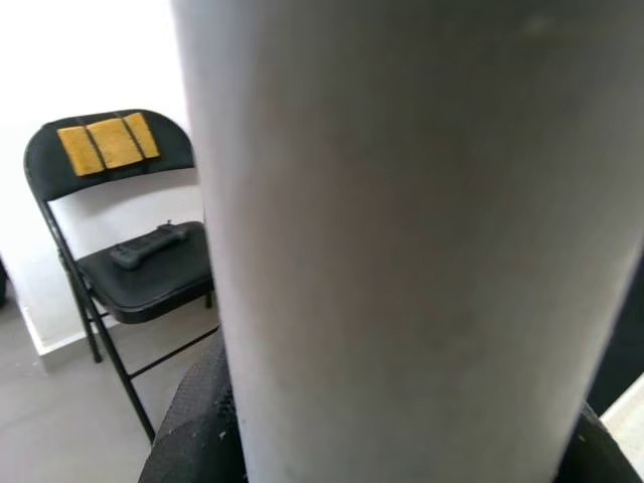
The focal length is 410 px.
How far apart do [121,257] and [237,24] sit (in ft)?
3.302

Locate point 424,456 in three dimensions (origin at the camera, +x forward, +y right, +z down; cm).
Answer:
(6.1, 1.5, 3.3)

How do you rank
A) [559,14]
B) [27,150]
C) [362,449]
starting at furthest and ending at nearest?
[27,150] > [362,449] > [559,14]

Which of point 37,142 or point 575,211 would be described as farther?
point 37,142

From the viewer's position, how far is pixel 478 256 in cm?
4.7

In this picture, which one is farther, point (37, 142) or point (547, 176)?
point (37, 142)

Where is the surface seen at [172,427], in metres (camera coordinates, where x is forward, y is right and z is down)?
(0.064, -0.024, 0.030)

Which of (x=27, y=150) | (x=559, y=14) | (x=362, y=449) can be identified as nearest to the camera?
(x=559, y=14)

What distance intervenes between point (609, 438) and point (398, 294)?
0.145ft

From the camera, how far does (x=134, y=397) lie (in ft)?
2.982

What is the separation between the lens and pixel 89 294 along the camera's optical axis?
91.4cm

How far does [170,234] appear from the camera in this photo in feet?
3.392

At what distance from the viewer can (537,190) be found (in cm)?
4.5

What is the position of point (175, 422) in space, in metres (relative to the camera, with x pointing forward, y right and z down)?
(0.064, -0.023, 0.029)

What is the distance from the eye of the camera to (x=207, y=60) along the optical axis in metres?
0.048

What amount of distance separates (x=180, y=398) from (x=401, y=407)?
1.46 inches

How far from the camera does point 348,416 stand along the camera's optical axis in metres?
0.058

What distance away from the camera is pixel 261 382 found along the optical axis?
61 mm

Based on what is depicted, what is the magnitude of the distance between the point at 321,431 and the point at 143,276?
3.074ft

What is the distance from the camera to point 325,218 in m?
0.048

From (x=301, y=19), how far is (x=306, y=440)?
5.7 cm

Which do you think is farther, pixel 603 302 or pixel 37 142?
pixel 37 142

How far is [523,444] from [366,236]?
43mm
